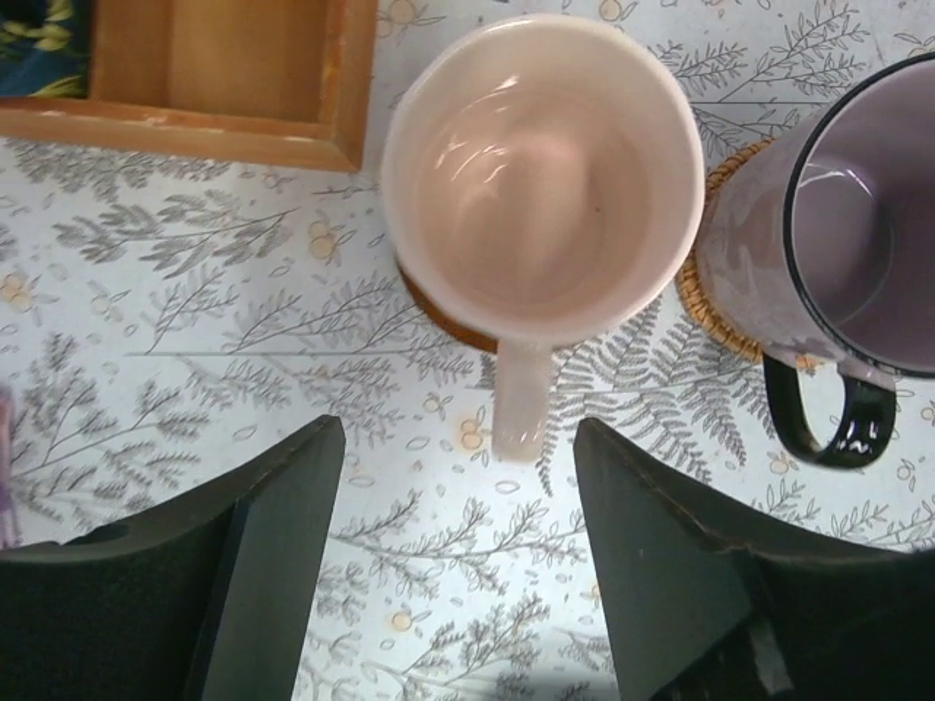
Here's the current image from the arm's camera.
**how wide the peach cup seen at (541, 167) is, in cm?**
Approximately 8.3 centimeters

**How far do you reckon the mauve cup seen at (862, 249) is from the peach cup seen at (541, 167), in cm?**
Approximately 13.5 centimeters

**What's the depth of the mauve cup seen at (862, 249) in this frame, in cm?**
Approximately 22.8 centimeters

